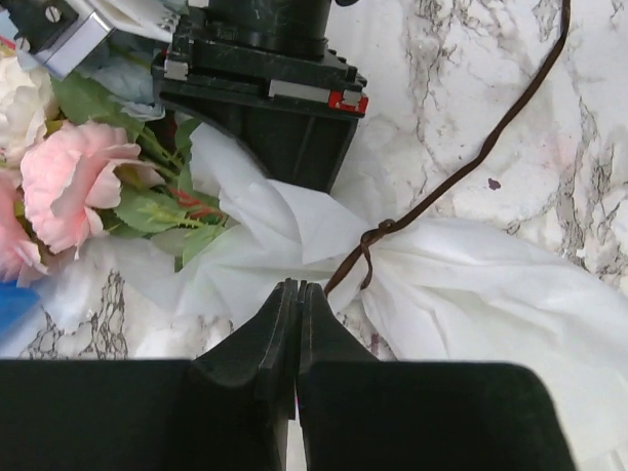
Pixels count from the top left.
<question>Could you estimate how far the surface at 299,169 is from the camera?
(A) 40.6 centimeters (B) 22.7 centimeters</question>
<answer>B</answer>
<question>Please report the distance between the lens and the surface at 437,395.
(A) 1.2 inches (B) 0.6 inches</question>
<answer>A</answer>
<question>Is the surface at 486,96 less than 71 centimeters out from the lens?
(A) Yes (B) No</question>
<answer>A</answer>
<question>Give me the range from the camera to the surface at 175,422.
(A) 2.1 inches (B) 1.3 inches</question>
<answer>B</answer>
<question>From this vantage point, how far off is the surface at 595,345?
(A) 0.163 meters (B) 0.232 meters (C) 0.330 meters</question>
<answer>B</answer>
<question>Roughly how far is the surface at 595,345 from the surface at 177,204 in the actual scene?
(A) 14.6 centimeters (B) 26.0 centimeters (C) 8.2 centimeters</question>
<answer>B</answer>
